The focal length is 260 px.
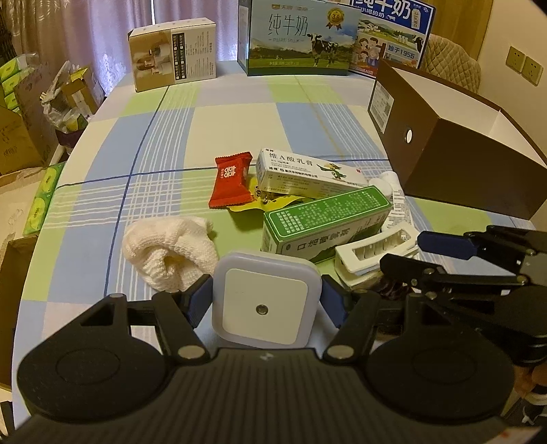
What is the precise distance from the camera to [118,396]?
39mm

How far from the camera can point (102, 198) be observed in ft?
0.878

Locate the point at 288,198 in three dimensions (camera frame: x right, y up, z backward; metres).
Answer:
(0.021, 0.019, -0.254)

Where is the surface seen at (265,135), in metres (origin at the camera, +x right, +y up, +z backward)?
(-0.002, 0.122, -0.364)

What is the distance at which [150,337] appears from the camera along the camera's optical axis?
172mm

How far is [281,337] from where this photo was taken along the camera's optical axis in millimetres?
131

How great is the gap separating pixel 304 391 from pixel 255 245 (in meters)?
0.197

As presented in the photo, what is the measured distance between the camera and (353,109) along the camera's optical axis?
1.482ft

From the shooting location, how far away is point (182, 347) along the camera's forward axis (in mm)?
61

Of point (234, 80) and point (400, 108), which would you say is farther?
point (234, 80)

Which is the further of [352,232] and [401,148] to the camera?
[401,148]

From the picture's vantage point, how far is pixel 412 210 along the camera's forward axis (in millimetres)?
290

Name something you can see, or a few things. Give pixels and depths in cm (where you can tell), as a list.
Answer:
- open brown box (454,150): 23.6 cm
- table (102,191): 27.5 cm
- white medicine box (307,170): 25.5 cm
- green box (325,220): 19.5 cm
- white hair clip (376,252)
- night light (266,301): 13.3 cm

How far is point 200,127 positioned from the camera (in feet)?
1.208

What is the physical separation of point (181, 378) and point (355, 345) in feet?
0.154

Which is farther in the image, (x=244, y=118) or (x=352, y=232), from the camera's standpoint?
(x=244, y=118)

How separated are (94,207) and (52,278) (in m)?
0.103

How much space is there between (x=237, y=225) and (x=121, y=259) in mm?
124
